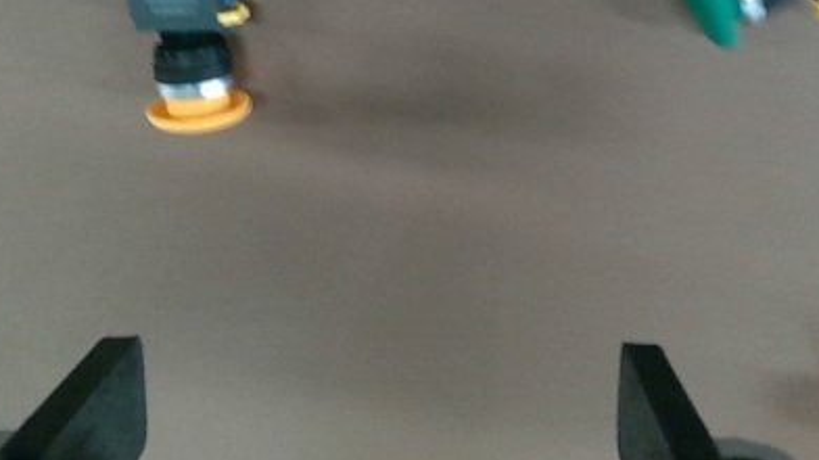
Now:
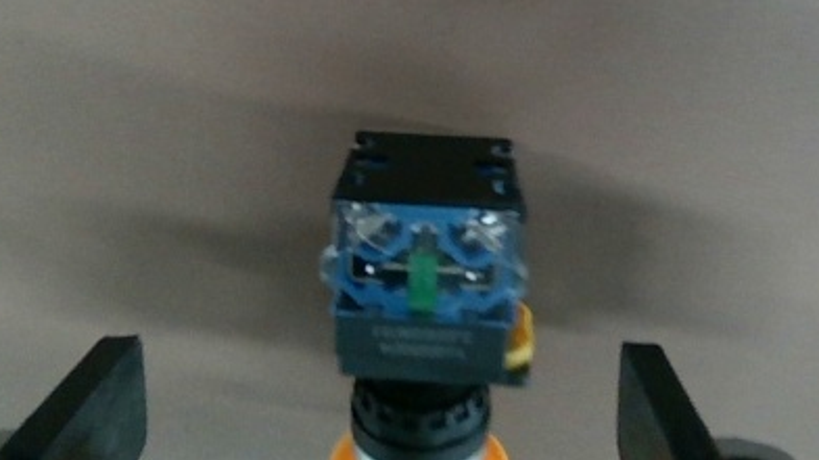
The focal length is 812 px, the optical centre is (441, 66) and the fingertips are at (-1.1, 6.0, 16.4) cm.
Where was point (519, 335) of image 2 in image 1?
[229, 6]
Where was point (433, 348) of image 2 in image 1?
[179, 9]
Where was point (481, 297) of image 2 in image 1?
out of view
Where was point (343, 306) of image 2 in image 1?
out of view
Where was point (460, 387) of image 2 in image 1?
[200, 34]
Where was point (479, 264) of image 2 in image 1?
out of view
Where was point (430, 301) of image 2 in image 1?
out of view
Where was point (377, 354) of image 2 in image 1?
[151, 15]
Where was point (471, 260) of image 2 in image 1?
out of view
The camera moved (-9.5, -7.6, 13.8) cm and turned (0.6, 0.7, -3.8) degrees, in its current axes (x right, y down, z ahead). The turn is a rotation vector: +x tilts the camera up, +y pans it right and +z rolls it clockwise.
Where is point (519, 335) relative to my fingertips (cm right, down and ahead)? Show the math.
Same point in image 1: (229, 6)
Lens distortion: small
Corrected for the turn = (229, 6) rotated by (-0.6, -0.7, 3.8) degrees = (223, 0)
Shift in y = 0 - 335 = -335 px
Pixels from centre = 0 - 66 = -66 px
Depth = (focal length * move down - pixels from centre * move ahead) / shift = (812 * (-7.6) - (-66) * 13.8) / (-335) = (-6171.2 - (-910.8)) / (-335) = -5260.4 / (-335) = 15.7 cm
Right of the camera = (x - centre x) * depth / focal length = (519 - 441) * 15.7 / 812 = 1.5 cm
Down from the camera = (y - centre y) * depth / focal length = (335 - 66) * 15.7 / 812 = 5.2 cm
From the fingertips = (right, down, depth) - fingertips = (1.5, 5.2, 15.7) - (-1.1, 6.0, 16.4) = (2.6, -0.8, -0.7) cm
Would closing now pinch that exact spot? maybe
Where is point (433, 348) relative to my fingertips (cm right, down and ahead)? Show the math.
Same point in image 1: (179, 9)
Lens distortion: small
Corrected for the turn = (179, 9) rotated by (-0.6, -0.7, 3.8) degrees = (172, 0)
Shift in y = 0 - 348 = -348 px
Pixels from centre = 0 - 66 = -66 px
Depth = (focal length * move down - pixels from centre * move ahead) / shift = (812 * (-7.6) - (-66) * 13.8) / (-348) = (-6171.2 - (-910.8)) / (-348) = -5260.4 / (-348) = 15.1 cm
Right of the camera = (x - centre x) * depth / focal length = (433 - 441) * 15.1 / 812 = -0.1 cm
Down from the camera = (y - centre y) * depth / focal length = (348 - 66) * 15.1 / 812 = 5.2 cm
From the fingertips = (right, down, depth) - fingertips = (-0.1, 5.2, 15.1) - (-1.1, 6.0, 16.4) = (1.0, -0.8, -1.3) cm
Would closing now pinch that exact spot? yes
